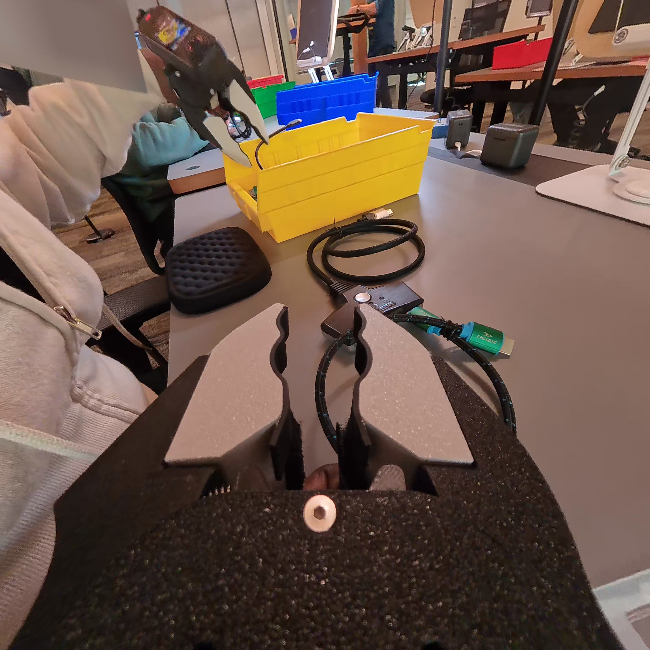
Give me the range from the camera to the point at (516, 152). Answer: 470 millimeters.
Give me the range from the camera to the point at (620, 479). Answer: 151 millimeters.
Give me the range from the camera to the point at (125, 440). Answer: 66 millimeters.
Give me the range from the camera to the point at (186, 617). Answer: 39 millimeters.
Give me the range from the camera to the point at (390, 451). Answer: 67 millimeters.
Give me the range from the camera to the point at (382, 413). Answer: 74 millimeters.
